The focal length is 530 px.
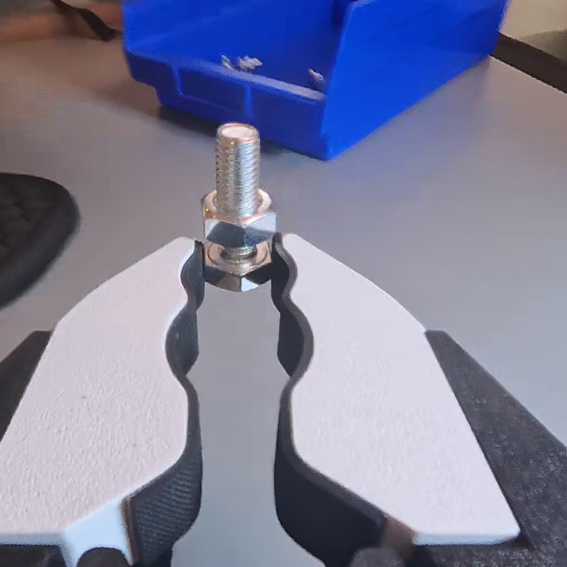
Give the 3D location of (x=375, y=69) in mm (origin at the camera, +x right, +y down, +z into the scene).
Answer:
(59, -142, 354)

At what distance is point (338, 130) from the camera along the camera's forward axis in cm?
35.8

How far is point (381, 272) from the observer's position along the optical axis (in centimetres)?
28.5

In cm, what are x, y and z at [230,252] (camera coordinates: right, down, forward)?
(-1.3, -0.8, 12.8)

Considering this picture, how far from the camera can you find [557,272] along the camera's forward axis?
28.2cm

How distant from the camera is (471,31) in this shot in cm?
45.4

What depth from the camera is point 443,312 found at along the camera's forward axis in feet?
0.86

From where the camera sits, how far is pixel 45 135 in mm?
422

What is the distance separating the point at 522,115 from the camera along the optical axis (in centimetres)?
42.1

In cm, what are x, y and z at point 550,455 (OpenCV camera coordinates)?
(3.6, 2.3, 7.6)

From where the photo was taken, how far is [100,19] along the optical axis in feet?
2.00

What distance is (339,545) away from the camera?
0.235 ft

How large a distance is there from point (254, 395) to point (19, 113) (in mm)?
383
